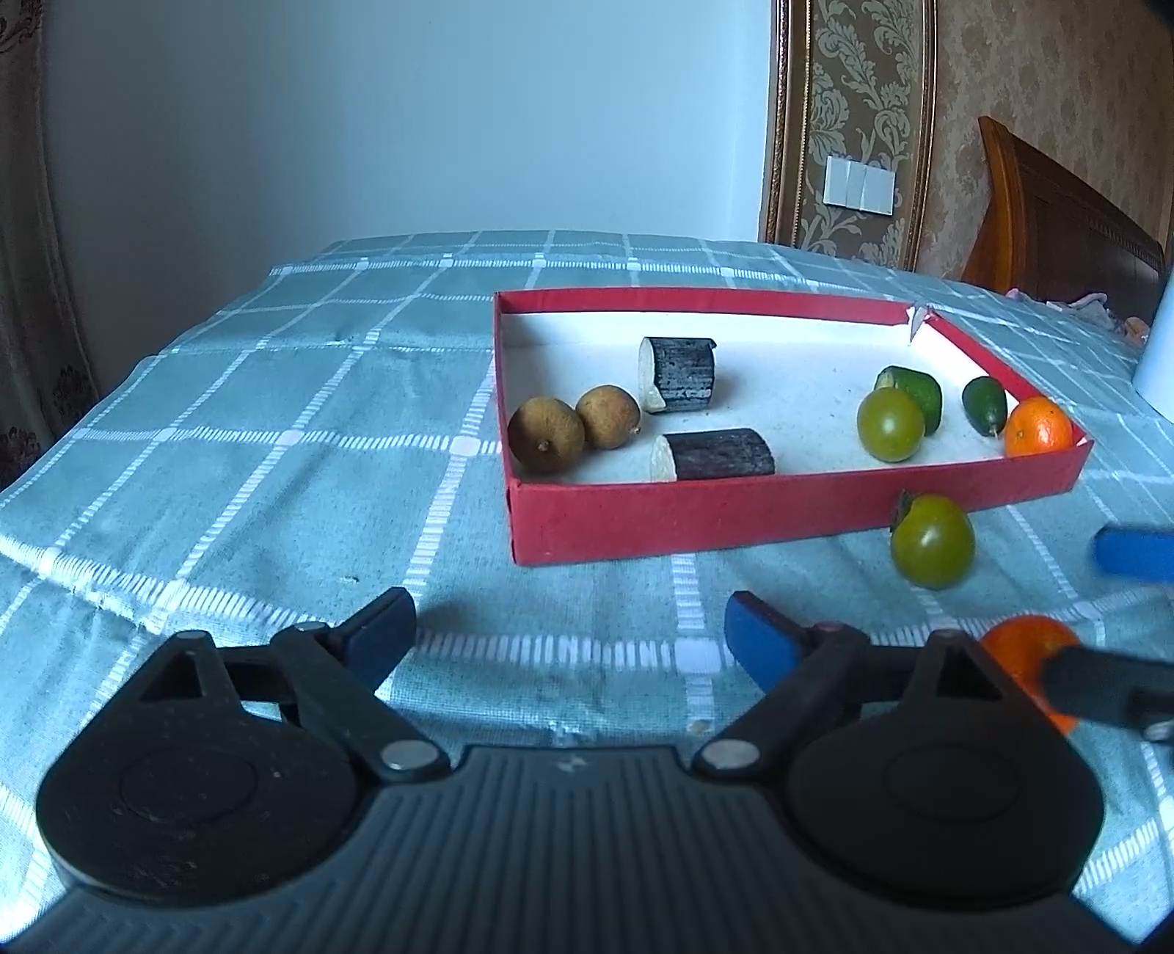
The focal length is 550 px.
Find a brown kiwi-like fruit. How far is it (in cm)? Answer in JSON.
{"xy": [544, 432], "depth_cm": 19.7}
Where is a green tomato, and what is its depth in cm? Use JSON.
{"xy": [890, 422], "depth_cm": 21.0}
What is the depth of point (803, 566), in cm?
17.5
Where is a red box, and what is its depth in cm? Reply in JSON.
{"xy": [784, 346], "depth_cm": 32.4}
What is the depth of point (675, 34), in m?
0.65
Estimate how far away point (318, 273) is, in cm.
47.6
